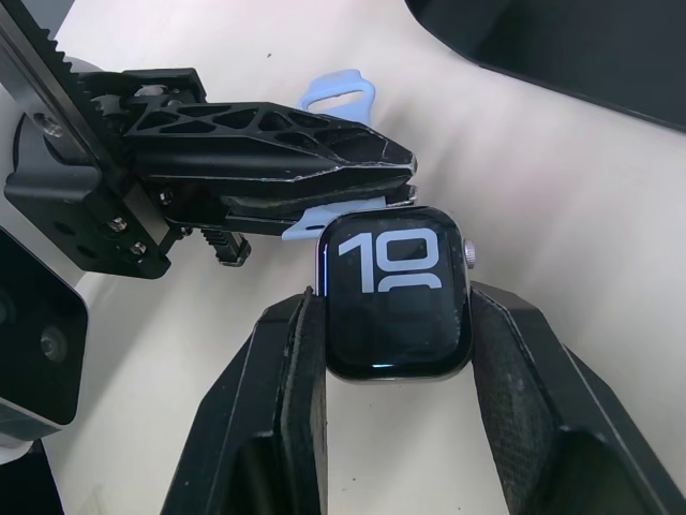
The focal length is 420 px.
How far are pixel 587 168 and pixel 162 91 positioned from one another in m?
0.136

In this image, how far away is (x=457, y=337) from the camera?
8.9 centimetres

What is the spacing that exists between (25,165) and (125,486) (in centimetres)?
16.3

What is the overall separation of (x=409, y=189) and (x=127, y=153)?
7.7 centimetres

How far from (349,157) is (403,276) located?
0.036 meters

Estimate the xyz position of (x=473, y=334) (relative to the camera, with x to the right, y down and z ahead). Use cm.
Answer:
(2.8, 1.7, 9.1)

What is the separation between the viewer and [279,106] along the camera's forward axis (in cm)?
11.2

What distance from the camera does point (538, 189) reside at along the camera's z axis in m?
0.134

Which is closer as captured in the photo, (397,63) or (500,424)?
(500,424)

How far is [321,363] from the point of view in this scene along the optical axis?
0.247 ft

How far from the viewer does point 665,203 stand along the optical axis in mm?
113

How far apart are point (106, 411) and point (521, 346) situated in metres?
0.235

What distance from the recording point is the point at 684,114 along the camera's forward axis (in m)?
0.115

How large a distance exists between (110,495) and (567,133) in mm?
254

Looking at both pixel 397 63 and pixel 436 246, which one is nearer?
pixel 436 246

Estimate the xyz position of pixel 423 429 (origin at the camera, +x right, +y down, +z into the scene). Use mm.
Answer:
(23, 50, 121)

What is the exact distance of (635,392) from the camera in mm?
105

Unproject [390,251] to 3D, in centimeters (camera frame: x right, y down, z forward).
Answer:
(1.1, -0.1, 9.8)

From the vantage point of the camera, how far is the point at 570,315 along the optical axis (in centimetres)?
11.8

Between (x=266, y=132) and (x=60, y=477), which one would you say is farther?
(x=60, y=477)

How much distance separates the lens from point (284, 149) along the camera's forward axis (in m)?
0.105

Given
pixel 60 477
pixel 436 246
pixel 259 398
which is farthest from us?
pixel 60 477

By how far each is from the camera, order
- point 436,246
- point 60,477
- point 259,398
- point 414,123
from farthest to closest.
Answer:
point 60,477, point 414,123, point 436,246, point 259,398
